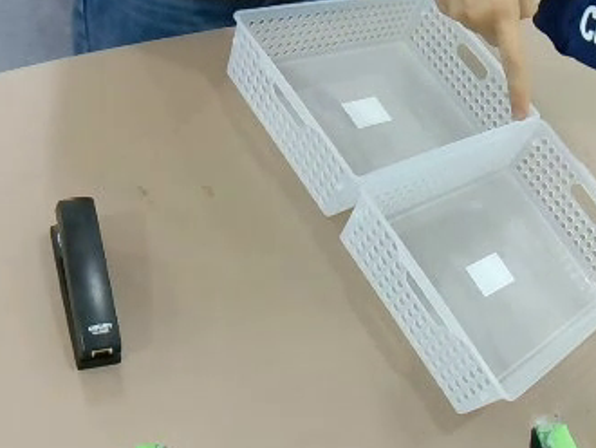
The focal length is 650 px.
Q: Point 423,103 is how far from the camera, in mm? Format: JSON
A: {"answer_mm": 740}
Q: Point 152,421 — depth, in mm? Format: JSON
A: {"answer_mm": 435}
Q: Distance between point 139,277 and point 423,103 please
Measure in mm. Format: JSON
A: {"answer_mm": 407}
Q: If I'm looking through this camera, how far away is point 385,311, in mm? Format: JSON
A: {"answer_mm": 559}
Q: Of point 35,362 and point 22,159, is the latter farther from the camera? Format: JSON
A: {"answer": true}
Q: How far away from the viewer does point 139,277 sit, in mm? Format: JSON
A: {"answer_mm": 493}
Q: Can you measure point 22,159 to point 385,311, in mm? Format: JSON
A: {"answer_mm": 336}
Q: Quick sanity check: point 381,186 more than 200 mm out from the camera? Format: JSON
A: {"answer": true}
